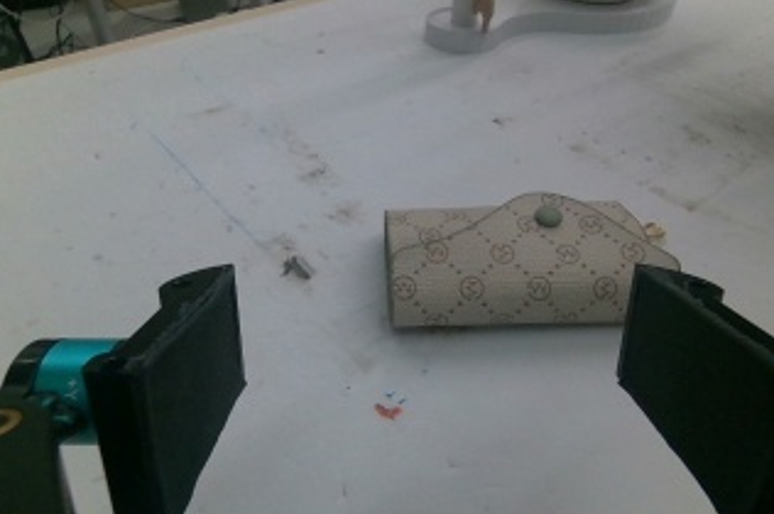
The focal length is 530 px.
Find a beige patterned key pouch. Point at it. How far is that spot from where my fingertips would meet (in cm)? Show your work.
Where the fingertips would meet: pixel (430, 326), depth ~ 11.4 cm
Beige patterned key pouch: pixel (520, 263), depth ~ 19.5 cm
Ahead = object depth - fingertip depth = 19.5 - 11.4 = 8.1 cm
Right of the fingertips ~ 4.0 cm
Down from the fingertips ~ -1.8 cm
Straight-line distance = sqrt(ahead**2 + right**2 + down**2) = sqrt(8.1**2 + 4.0**2 + (-1.8)**2) = 9.2 cm
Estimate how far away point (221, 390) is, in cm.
9.3
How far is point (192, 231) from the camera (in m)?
0.25
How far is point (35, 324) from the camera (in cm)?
20.9
